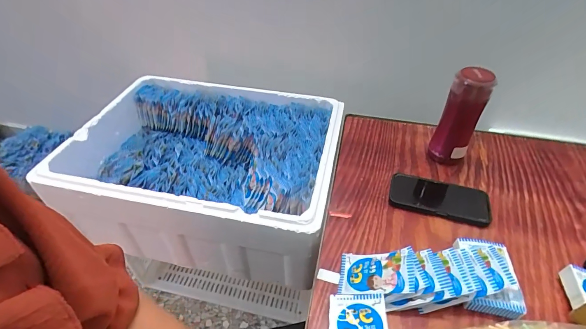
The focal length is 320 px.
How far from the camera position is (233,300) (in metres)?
1.083

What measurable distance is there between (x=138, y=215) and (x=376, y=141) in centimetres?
51.2

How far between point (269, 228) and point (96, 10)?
0.748m

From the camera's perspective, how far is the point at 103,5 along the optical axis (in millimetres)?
820

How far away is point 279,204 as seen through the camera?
63.6 cm

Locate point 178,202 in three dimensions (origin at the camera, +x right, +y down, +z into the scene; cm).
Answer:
(-20.1, 6.8, 56.2)

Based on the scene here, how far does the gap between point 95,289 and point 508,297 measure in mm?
475

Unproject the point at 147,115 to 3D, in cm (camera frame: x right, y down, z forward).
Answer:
(-39.9, -13.5, 87.7)

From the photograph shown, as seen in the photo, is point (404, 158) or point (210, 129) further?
point (210, 129)

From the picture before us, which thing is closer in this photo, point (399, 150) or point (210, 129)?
point (399, 150)

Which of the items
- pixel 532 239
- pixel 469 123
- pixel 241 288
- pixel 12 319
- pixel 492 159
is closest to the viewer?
pixel 12 319

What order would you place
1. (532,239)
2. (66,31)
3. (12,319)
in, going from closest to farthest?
(12,319) → (532,239) → (66,31)

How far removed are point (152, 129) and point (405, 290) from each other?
2.534ft

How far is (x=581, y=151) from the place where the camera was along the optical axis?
0.685m

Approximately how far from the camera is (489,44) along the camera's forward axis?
0.694 m

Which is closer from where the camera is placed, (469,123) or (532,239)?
(532,239)

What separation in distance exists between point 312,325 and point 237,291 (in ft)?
2.428

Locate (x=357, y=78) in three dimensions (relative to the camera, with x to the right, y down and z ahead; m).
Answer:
(0.152, -0.202, 0.746)

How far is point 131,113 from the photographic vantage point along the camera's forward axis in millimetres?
863

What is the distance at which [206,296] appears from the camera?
1096 millimetres

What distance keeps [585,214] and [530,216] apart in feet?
0.316

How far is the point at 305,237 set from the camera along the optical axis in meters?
0.535

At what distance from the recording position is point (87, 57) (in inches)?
36.92
